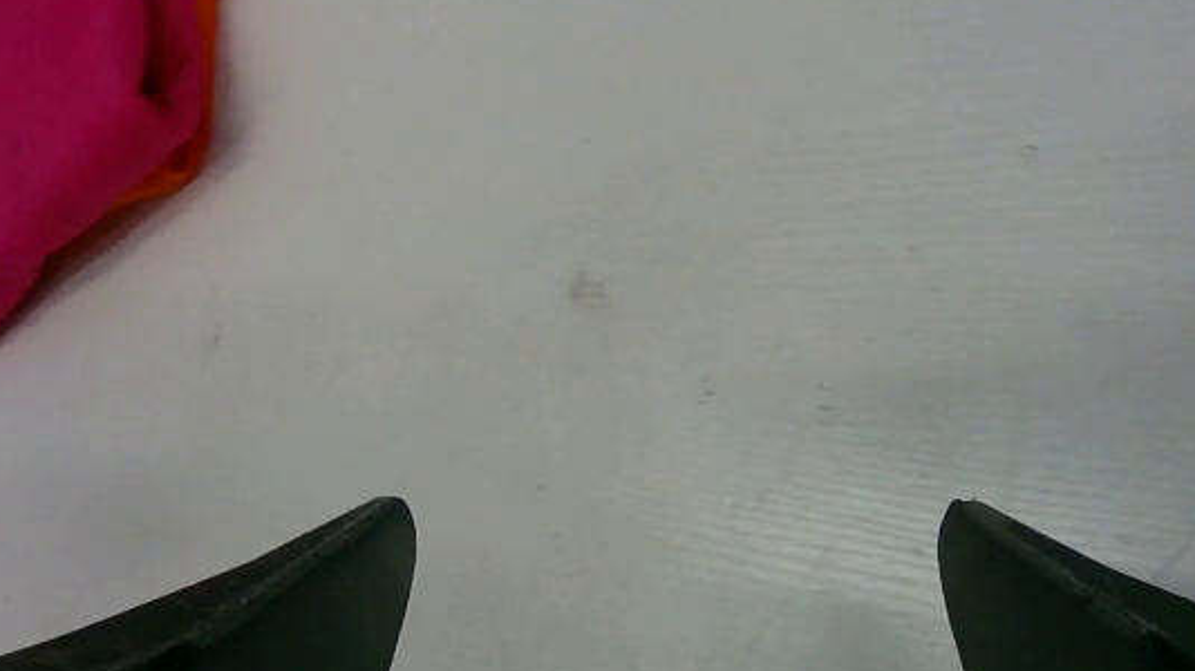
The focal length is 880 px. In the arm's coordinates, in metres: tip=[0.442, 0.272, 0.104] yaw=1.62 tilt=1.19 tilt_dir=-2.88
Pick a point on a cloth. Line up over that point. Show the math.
Cloth: at (86, 57)
Spot straight below the gripper: (835, 552)
Offset right in the picture ~ -0.313 m
Offset up in the picture ~ 0.225 m
Picture right, in the arm's axes = (cos(yaw), sin(yaw)) = (cos(1.62), sin(1.62)) = (-0.049, 0.999)
Picture up, in the arm's axes = (-sin(yaw), cos(yaw)) = (-0.999, -0.049)
Move = offset right * picture right + offset up * picture up = -0.313 * (-0.049, 0.999) + 0.225 * (-0.999, -0.049) = (-0.209, -0.324) m
Goal = tip + move = (0.442, 0.272) + (-0.209, -0.324) = (0.233, -0.052) m
Distance to move = sqrt((-0.209)**2 + (-0.324)**2) = 0.386 m
Lined up before the move (within 0.02 m)? 0.386 >= 0.02, so no
